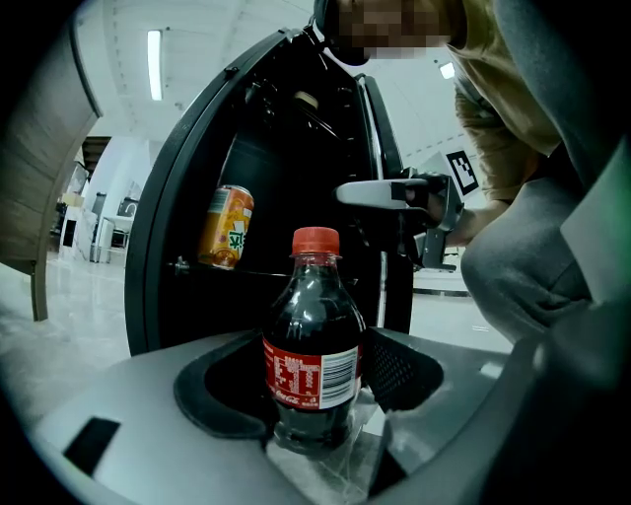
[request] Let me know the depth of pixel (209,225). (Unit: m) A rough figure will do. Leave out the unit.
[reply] 0.17
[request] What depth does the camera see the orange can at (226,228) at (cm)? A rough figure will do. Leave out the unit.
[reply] 17
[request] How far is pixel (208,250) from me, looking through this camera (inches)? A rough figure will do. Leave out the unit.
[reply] 6
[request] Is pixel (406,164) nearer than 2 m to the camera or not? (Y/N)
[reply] N.
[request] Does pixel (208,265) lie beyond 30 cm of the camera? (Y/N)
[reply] N.
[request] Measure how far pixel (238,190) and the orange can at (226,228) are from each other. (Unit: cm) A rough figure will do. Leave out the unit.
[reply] 5
